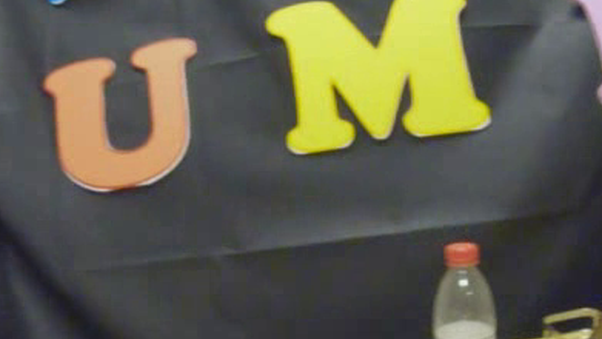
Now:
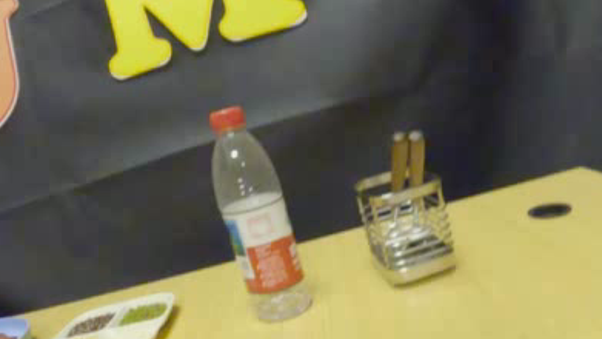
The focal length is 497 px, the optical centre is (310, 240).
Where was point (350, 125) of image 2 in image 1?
[516, 239]
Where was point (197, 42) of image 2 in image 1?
[381, 130]
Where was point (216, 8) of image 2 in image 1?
[404, 98]
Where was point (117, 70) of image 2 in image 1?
[296, 143]
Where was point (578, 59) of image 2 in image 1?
out of view
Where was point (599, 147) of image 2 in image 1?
out of view
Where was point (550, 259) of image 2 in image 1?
out of view
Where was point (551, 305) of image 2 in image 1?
out of view
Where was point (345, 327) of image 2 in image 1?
out of view
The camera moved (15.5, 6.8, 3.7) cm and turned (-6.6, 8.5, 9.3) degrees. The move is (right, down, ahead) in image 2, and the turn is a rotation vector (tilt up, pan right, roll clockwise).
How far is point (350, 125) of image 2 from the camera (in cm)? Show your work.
Match in image 1: (516, 239)
Lens distortion: too large to triangulate
Depth ≈ 82.7 cm
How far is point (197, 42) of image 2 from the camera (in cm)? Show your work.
Match in image 1: (381, 130)
Lens distortion: too large to triangulate
Depth ≈ 77.9 cm
